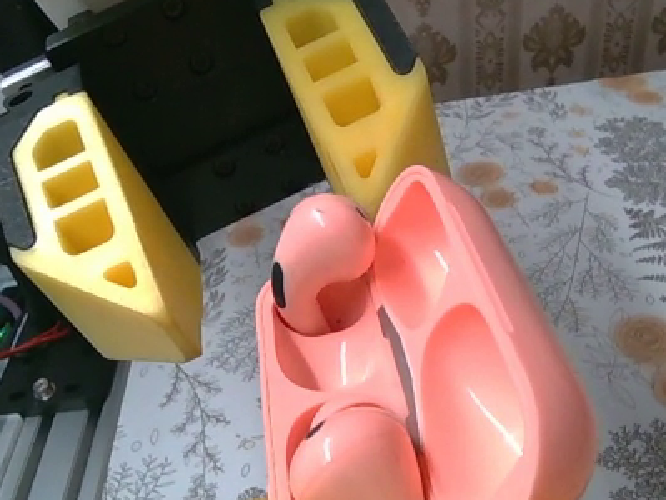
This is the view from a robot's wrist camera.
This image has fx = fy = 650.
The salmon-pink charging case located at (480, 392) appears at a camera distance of 76 mm.
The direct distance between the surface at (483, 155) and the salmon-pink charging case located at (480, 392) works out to 518 mm.
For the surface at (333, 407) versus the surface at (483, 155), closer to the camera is the surface at (333, 407).
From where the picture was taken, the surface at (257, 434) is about 363 mm away.
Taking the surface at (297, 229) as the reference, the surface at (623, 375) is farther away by 261 mm.
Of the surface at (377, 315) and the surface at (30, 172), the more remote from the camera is the surface at (30, 172).
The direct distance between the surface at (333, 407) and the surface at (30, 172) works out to 93 mm.
